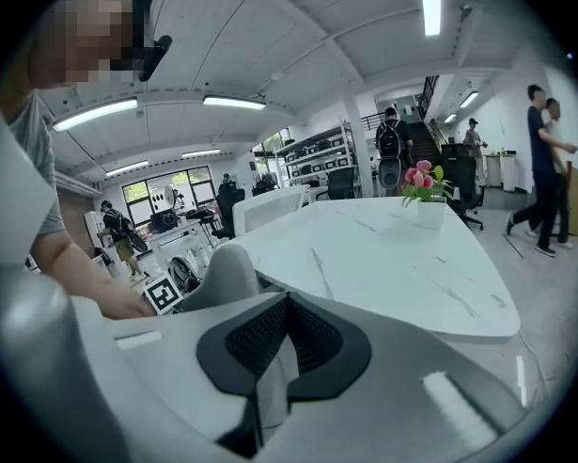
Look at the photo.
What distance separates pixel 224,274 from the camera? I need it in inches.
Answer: 13.7 inches from the camera.
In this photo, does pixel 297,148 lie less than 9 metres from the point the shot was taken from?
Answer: yes
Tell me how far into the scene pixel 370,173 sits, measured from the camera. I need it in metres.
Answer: Somewhere near 2.721 metres.
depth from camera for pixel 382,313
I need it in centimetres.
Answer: Approximately 13.5 centimetres.
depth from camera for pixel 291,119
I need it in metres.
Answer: Looks like 3.305 metres.
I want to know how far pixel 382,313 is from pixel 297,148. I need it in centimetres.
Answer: About 409.3 centimetres, straight-line.
